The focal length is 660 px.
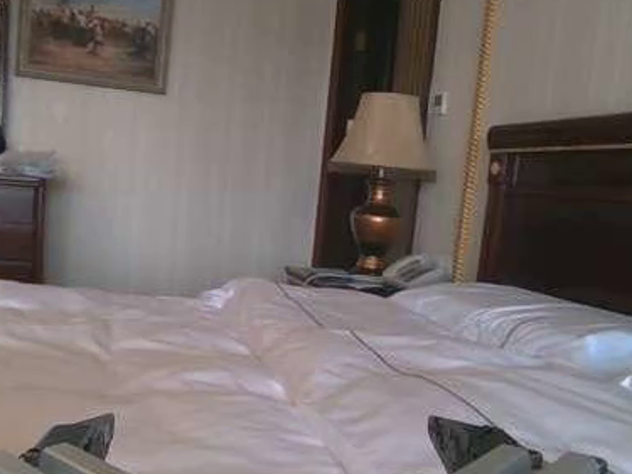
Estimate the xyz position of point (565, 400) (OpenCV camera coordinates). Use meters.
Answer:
(0.335, 0.222, 0.921)

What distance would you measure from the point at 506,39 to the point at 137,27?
81.16 inches

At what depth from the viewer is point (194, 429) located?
2.746ft

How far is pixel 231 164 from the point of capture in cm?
388.2

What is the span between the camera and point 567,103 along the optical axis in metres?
2.139

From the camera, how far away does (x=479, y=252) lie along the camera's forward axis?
2.446 metres

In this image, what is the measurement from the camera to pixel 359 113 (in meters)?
2.771

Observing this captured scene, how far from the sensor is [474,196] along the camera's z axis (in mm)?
2569

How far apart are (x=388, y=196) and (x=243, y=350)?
61.79 inches

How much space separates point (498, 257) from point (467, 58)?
2.745 feet

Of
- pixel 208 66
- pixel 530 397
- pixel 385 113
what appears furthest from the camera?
pixel 208 66

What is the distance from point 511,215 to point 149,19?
2.349 metres

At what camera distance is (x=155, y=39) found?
3650mm

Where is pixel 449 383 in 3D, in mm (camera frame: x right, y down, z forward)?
(190, 213, 971)

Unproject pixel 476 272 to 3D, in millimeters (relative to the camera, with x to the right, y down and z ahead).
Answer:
(583, 134, 2511)

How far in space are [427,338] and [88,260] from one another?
2834 millimetres

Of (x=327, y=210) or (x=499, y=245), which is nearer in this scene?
(x=499, y=245)

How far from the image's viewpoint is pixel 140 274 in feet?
12.306

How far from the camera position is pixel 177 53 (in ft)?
12.171

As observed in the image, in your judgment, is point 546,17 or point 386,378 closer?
point 386,378

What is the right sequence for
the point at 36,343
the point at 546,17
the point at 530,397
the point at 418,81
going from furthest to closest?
1. the point at 418,81
2. the point at 546,17
3. the point at 36,343
4. the point at 530,397

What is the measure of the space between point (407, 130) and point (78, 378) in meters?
1.938

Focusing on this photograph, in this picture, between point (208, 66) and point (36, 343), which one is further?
point (208, 66)
